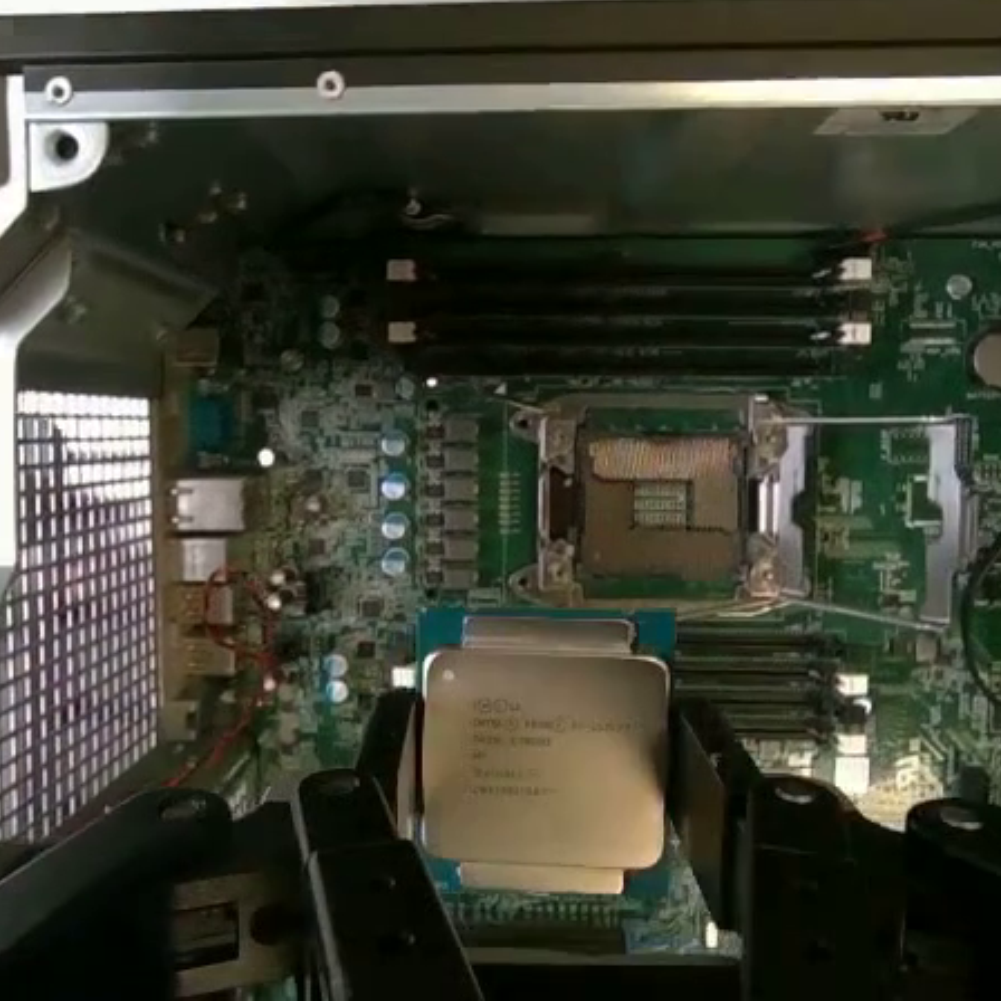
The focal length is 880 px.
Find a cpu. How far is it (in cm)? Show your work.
Position in the image: (544, 745)
Endpoints: (535, 883), (543, 617)
Size in pixels = sqrt((543 - 535)^2 + (883 - 617)^2) = 266 px
Physical size: about 4.2 cm
Depth = focal length * physical size / size in pixels = 880 * 4.2 / 266 = 13.9 cm
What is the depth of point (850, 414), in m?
0.30
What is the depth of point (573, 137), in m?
0.20
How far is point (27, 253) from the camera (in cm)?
17.3
